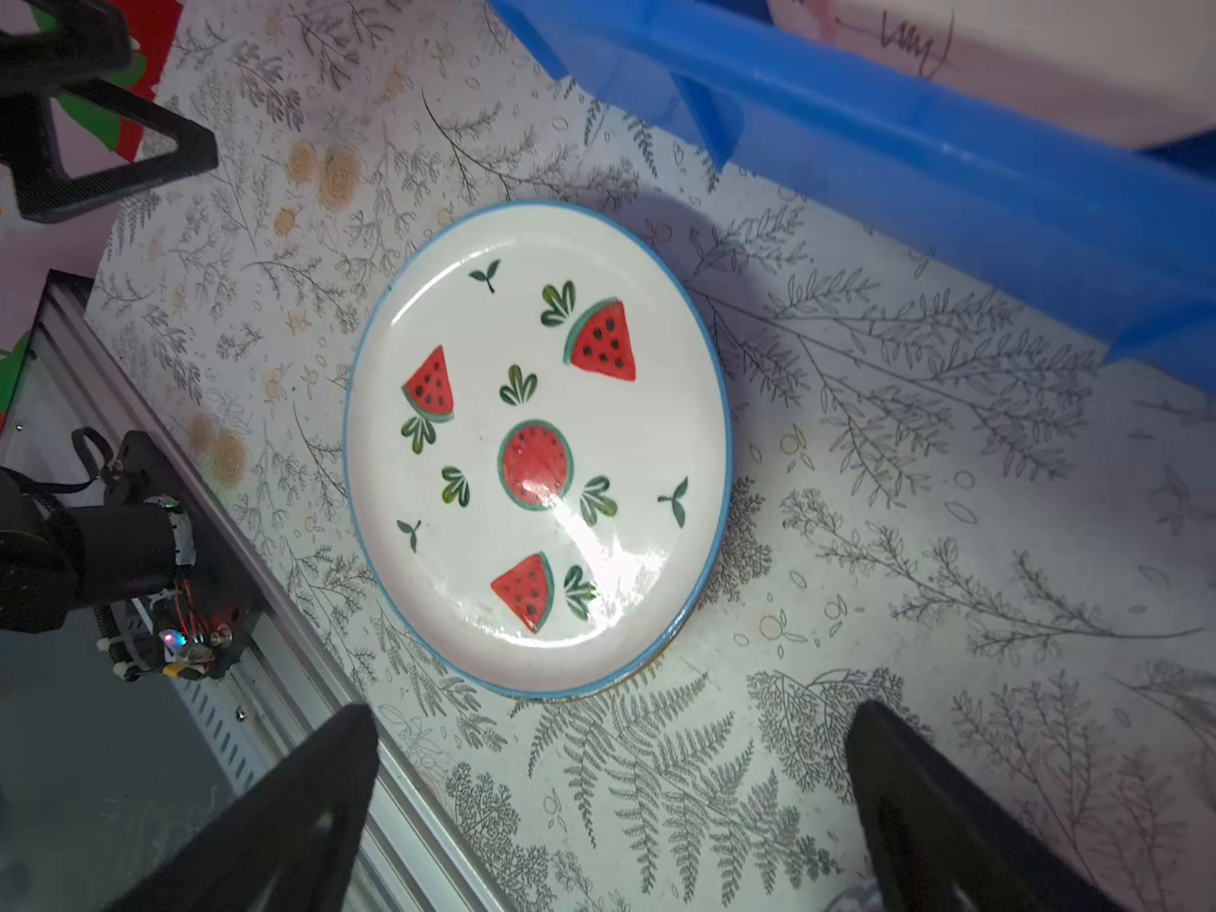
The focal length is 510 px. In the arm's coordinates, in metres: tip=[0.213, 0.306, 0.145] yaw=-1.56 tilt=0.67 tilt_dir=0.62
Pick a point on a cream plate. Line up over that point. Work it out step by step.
Cream plate: at (537, 454)
Going straight down, the gripper lands at: (741, 590)
Error right in the image ≈ -0.091 m
Error up in the image ≈ 0.057 m
Image right, in the arm's axes = (cos(yaw), sin(yaw)) = (cos(-1.56), sin(-1.56)) = (0.011, -1.000)
Image up, in the arm's axes = (-sin(yaw), cos(yaw)) = (1.000, 0.011)
Move = error right · image right + error up · image up = -0.091 · (0.011, -1.000) + 0.057 · (1.000, 0.011) = (0.056, 0.092) m
Target = tip + move = (0.213, 0.306) + (0.056, 0.092) = (0.269, 0.398) m
Length of the move = √(0.056² + 0.092²) = 0.108 m
Lined up already (within 0.02 m)? 0.108 ≥ 0.02, so no
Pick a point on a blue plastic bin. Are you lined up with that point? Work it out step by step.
Blue plastic bin: at (1185, 264)
Going straight down, the gripper lands at: (741, 590)
Error right in the image ≈ 0.102 m
Error up in the image ≈ 0.083 m
Image right, in the arm's axes = (cos(yaw), sin(yaw)) = (cos(-1.56), sin(-1.56)) = (0.011, -1.000)
Image up, in the arm's axes = (-sin(yaw), cos(yaw)) = (1.000, 0.011)
Move = error right · image right + error up · image up = 0.102 · (0.011, -1.000) + 0.083 · (1.000, 0.011) = (0.084, -0.101) m
Target = tip + move = (0.213, 0.306) + (0.084, -0.101) = (0.297, 0.205) m
Length of the move = √(0.084² + (-0.101)²) = 0.131 m
Lined up (within 0.02 m)? 0.131 ≥ 0.02, so no
